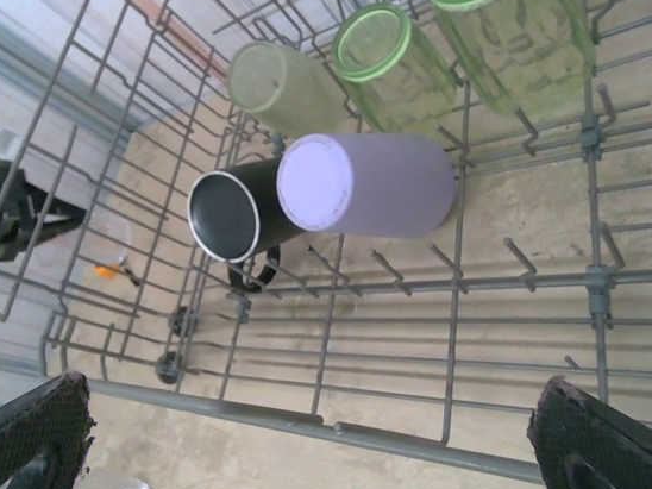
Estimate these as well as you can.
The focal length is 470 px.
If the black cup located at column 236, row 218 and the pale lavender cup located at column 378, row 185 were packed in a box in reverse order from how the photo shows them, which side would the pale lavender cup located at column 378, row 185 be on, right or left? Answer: left
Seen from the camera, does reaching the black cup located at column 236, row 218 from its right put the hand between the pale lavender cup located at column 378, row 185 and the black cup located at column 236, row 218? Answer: yes
